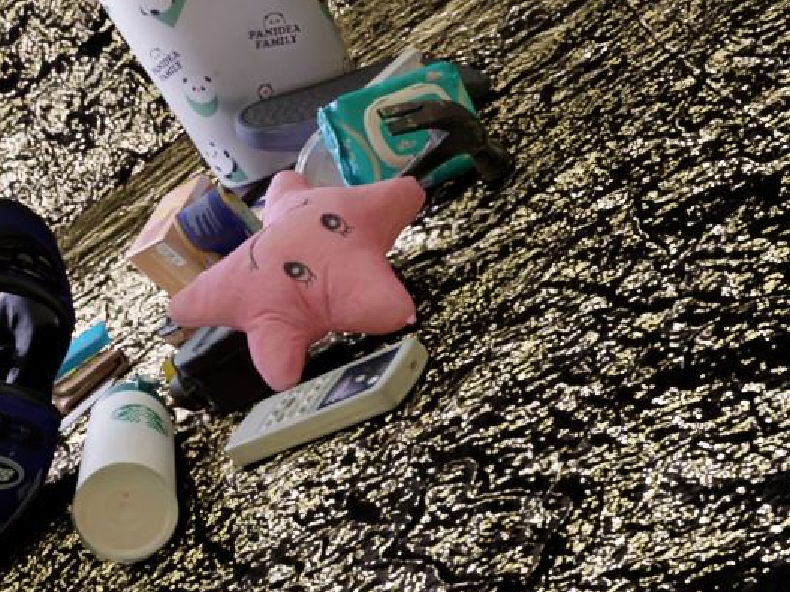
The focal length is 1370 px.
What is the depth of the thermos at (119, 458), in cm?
96.3
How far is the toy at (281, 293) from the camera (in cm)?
96.9
